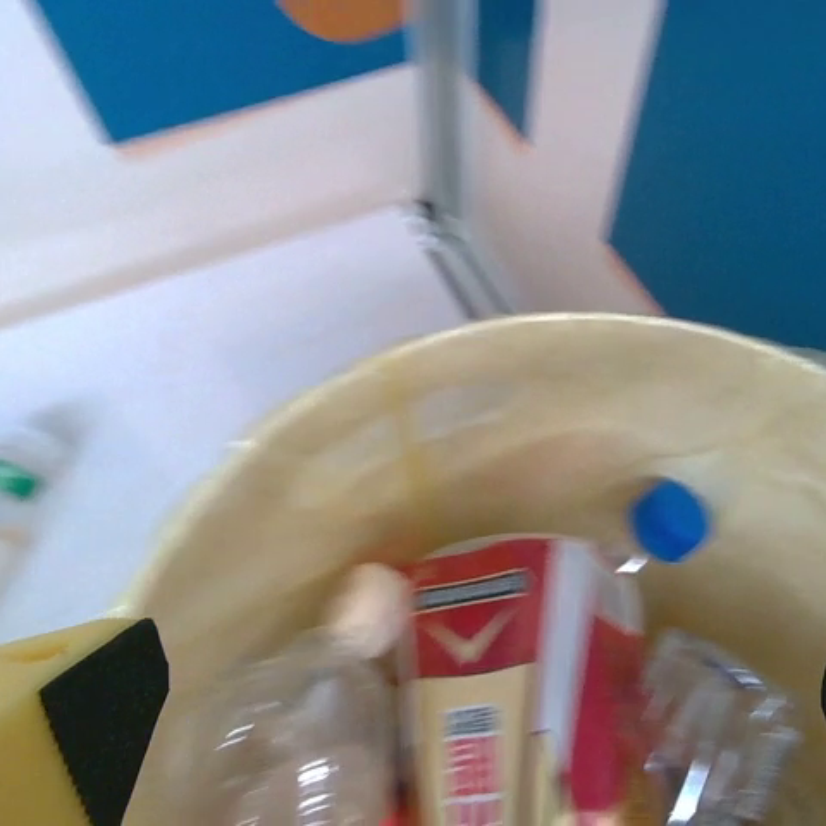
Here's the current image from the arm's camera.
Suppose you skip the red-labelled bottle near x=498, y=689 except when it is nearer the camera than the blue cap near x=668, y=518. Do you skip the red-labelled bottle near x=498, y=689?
no
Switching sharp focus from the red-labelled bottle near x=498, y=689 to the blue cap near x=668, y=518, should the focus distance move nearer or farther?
farther
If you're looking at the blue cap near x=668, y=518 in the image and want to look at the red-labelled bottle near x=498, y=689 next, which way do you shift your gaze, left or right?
left
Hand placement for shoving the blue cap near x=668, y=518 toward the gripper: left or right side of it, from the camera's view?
right
